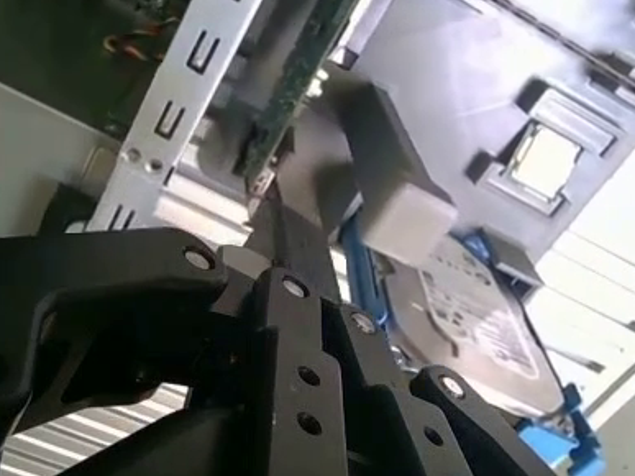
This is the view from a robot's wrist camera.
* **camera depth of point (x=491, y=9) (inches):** 13.2
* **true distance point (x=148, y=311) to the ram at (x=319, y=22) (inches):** 8.6
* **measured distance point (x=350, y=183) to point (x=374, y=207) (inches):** 4.7
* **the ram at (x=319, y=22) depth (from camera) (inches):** 11.4
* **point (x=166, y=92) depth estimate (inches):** 7.1
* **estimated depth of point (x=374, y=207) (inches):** 9.4
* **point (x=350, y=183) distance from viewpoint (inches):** 14.1
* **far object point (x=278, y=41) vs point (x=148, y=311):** point (x=278, y=41)
